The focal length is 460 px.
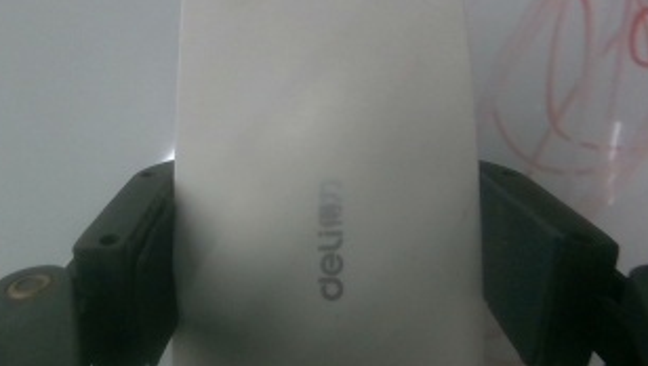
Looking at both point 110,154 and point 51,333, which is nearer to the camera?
point 51,333

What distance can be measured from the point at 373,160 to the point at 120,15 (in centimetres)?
7.9

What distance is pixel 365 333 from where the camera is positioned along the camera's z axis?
0.282ft

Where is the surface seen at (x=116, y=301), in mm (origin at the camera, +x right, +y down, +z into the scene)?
(-31, 18, 67)

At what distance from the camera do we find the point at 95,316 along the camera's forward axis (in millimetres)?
68

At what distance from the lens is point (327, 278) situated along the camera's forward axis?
0.086 m

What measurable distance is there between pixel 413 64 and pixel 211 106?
0.137 ft

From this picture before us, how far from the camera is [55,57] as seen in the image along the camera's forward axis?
0.112 metres

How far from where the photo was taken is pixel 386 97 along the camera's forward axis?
0.092 metres

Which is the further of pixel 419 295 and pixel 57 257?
pixel 57 257

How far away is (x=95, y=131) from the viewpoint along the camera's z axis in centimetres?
11.2

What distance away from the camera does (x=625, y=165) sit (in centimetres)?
13.0

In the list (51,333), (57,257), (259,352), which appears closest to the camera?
(51,333)

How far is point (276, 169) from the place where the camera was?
0.288 ft

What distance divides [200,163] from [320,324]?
0.038m

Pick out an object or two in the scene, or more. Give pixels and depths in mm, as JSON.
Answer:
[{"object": "eraser", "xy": [322, 173], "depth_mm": 88}]

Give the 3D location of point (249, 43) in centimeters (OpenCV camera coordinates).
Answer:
(-1.5, -2.8, 9.0)
